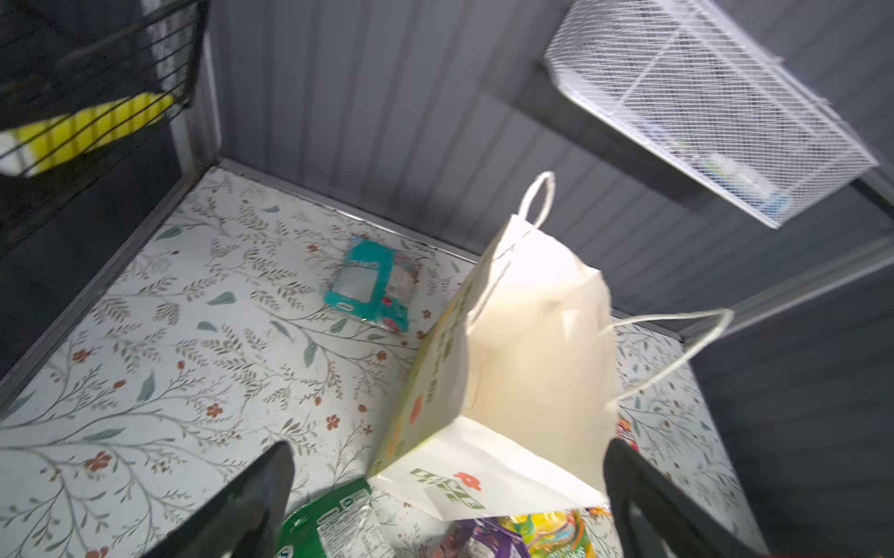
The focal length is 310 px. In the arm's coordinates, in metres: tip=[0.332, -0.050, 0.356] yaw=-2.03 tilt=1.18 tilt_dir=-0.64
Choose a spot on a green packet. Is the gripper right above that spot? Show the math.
Green packet: pixel (333, 528)
Where the gripper would land: (322, 522)
Gap right in the image ≈ 0.011 m
Gap up in the image ≈ -0.005 m
Image right, in the arm's axes = (cos(yaw), sin(yaw)) = (cos(-2.03), sin(-2.03)) = (-0.443, -0.896)
Image up, in the arm's axes = (-sin(yaw), cos(yaw)) = (0.896, -0.443)
Move = gap right · image right + gap up · image up = 0.011 · (-0.443, -0.896) + (-0.005) · (0.896, -0.443) = (-0.009, -0.008) m
Goal = tip + move = (0.332, -0.050) + (-0.009, -0.008) = (0.323, -0.058) m
Distance to move = √((-0.009)² + (-0.008)²) = 0.012 m
Lined up (within 0.02 m)? 0.012 < 0.02, so yes
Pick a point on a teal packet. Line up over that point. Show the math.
Teal packet: pixel (370, 293)
Where the gripper would land: (322, 522)
Gap right in the image ≈ 0.011 m
Gap up in the image ≈ 0.261 m
Image right, in the arm's axes = (cos(yaw), sin(yaw)) = (cos(-2.03), sin(-2.03)) = (-0.443, -0.896)
Image up, in the arm's axes = (-sin(yaw), cos(yaw)) = (0.896, -0.443)
Move = gap right · image right + gap up · image up = 0.011 · (-0.443, -0.896) + 0.261 · (0.896, -0.443) = (0.229, -0.125) m
Goal = tip + move = (0.332, -0.050) + (0.229, -0.125) = (0.561, -0.175) m
Distance to move = √(0.229² + (-0.125)²) = 0.261 m
Lined up before moving (within 0.02 m)? 0.261 ≥ 0.02, so no
